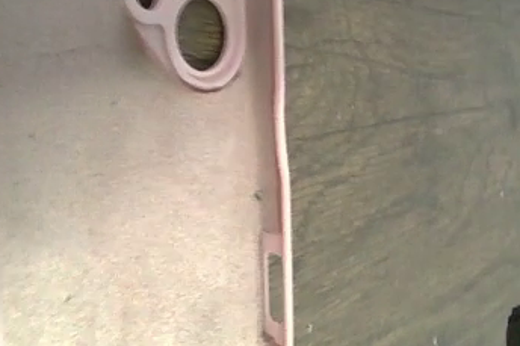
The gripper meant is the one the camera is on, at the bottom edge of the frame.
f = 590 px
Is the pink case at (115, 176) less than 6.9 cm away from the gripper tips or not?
yes
